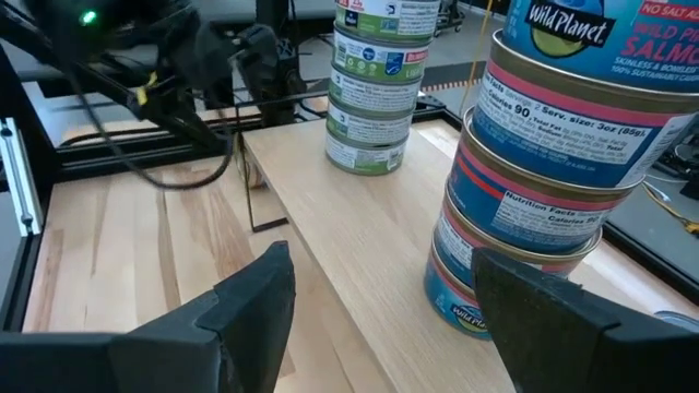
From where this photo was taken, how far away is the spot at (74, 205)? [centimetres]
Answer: 48.7
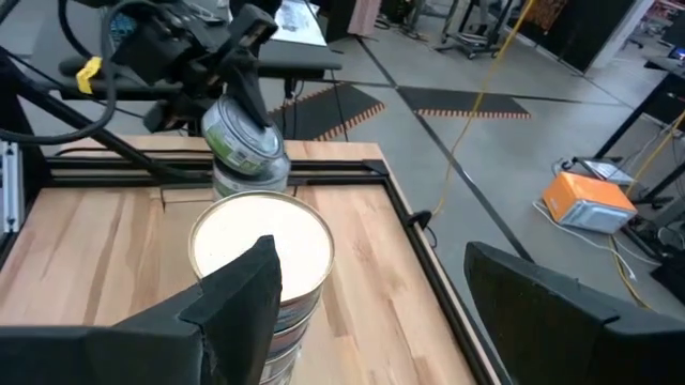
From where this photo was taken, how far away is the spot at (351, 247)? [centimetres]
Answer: 73.4
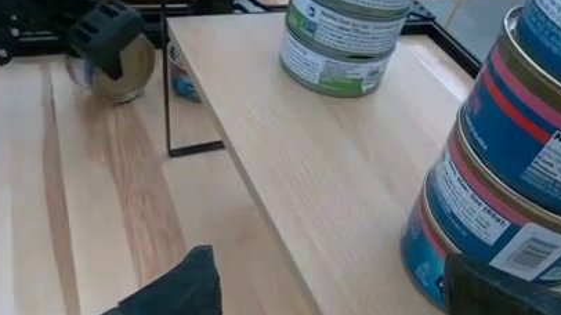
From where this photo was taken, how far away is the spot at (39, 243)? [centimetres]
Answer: 36.8
